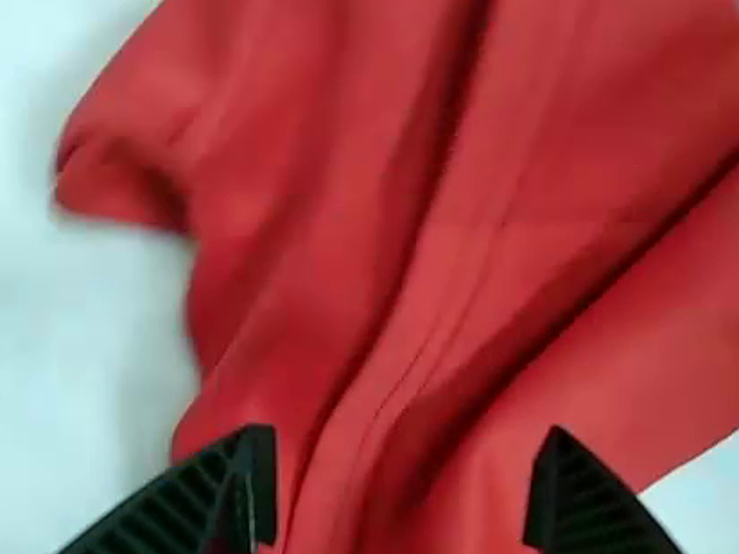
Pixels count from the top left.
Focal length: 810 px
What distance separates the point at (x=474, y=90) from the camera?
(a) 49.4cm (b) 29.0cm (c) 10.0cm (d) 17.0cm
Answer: d
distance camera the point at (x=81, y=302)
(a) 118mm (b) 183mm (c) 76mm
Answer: b
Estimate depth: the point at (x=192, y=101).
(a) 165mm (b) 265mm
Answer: a
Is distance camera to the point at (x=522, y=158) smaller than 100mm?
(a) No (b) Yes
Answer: a
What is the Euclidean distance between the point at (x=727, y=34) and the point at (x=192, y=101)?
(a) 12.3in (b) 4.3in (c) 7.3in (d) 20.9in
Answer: b
